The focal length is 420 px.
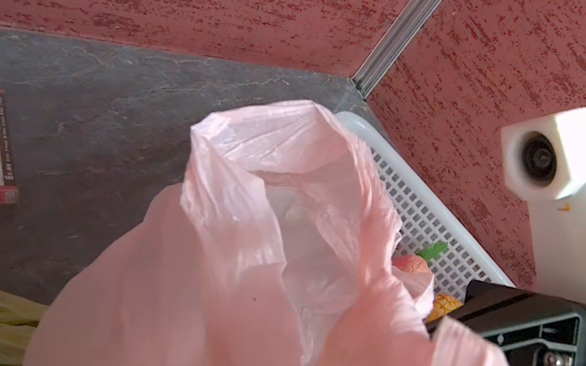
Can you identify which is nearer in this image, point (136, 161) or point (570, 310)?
point (570, 310)

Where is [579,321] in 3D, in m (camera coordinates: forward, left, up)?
(0.128, -0.102, -0.046)

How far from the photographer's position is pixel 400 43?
78.7 centimetres

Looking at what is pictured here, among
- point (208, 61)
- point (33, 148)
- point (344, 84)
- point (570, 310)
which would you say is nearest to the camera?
point (570, 310)

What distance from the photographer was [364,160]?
0.177 meters

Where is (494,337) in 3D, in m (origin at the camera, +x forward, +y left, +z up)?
(0.133, -0.071, -0.051)

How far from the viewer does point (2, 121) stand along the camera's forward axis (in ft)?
1.252

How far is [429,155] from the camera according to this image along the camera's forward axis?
0.777m

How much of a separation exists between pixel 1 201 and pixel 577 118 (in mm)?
377

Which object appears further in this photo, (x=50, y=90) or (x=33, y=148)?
(x=50, y=90)

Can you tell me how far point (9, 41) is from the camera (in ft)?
1.487

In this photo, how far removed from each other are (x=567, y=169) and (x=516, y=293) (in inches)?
2.01

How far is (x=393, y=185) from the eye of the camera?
500 mm

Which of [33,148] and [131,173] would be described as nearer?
[33,148]

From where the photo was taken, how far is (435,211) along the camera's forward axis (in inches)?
19.08

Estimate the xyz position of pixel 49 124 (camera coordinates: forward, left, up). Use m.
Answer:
(0.419, 0.200, 0.043)

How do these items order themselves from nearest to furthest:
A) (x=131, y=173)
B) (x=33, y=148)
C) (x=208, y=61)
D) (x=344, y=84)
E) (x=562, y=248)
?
(x=562, y=248) < (x=33, y=148) < (x=131, y=173) < (x=208, y=61) < (x=344, y=84)

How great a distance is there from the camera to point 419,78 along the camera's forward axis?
0.781 m

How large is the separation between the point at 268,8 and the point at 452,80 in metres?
0.342

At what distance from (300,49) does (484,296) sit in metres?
0.600

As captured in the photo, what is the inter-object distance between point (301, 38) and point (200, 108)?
0.240 metres

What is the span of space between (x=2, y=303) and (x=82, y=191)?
0.114 m

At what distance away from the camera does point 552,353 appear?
12.9cm
